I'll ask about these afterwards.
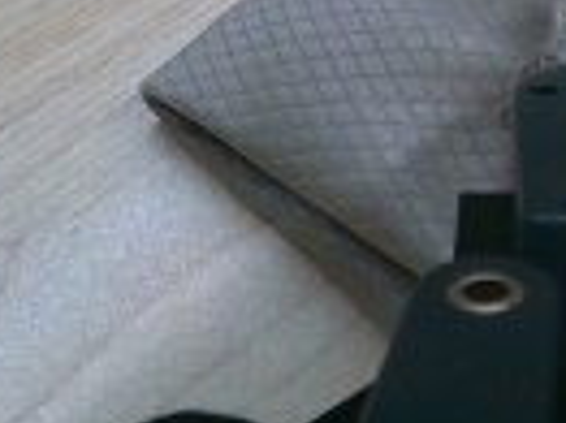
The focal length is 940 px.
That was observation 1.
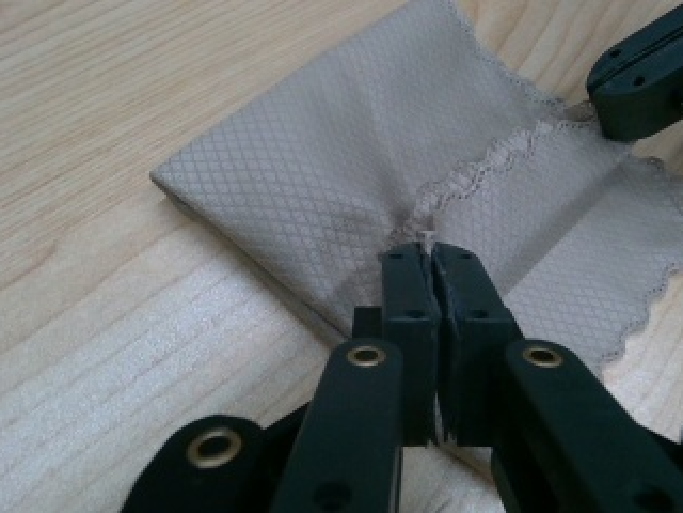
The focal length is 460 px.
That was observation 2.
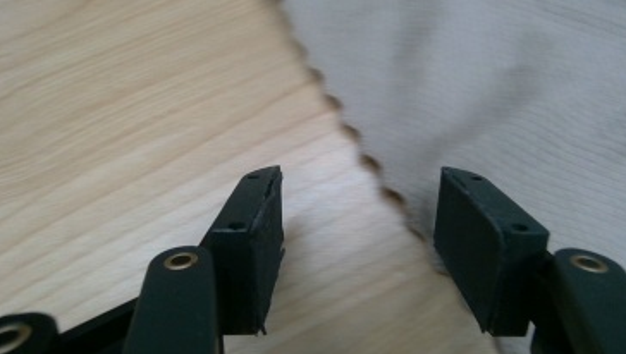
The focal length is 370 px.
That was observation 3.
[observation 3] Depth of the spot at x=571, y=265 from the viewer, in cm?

The depth at the spot at x=571, y=265 is 6.2 centimetres.

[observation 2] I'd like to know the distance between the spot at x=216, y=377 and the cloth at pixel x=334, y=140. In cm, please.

The straight-line distance between the spot at x=216, y=377 and the cloth at pixel x=334, y=140 is 6.6 centimetres.

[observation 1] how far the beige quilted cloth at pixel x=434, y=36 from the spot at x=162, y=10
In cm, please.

Measured point to point, the beige quilted cloth at pixel x=434, y=36 and the spot at x=162, y=10 are 6.0 centimetres apart.

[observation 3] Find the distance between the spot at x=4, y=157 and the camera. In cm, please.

The depth at the spot at x=4, y=157 is 13.4 centimetres.

